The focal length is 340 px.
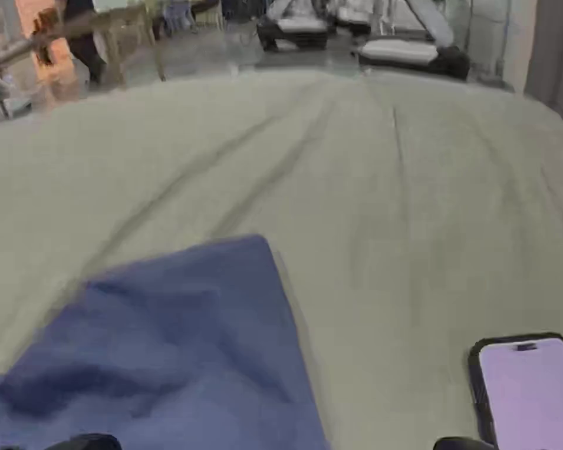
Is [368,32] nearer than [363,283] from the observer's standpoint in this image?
No

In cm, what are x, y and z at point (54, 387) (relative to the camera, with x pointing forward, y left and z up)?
(15.9, 14.4, -9.5)

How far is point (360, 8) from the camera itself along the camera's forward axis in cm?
382.3

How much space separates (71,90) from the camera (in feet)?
12.360

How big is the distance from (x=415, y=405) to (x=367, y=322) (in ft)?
0.195

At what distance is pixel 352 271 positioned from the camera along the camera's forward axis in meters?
0.229

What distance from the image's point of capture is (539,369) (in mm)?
147

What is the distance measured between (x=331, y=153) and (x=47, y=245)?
0.317 meters

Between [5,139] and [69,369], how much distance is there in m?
0.886

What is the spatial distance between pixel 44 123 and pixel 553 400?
3.377 feet

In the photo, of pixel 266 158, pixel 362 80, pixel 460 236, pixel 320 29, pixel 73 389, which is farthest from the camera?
pixel 320 29

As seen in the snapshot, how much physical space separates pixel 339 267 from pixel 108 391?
0.567 ft

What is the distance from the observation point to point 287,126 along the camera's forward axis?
445mm

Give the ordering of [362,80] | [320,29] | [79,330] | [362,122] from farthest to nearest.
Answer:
1. [320,29]
2. [362,80]
3. [362,122]
4. [79,330]

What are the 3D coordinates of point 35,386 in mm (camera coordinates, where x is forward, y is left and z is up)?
(156, 158, -95)

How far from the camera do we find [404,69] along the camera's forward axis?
6.013ft

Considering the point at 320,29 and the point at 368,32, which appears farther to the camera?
the point at 368,32

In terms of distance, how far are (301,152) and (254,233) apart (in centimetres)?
14.9

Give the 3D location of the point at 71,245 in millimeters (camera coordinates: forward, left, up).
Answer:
(280, 200, -12)

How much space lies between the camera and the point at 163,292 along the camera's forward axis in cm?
21.5

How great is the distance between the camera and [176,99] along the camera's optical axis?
628 millimetres

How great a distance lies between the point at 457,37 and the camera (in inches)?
123.70

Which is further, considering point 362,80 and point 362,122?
point 362,80
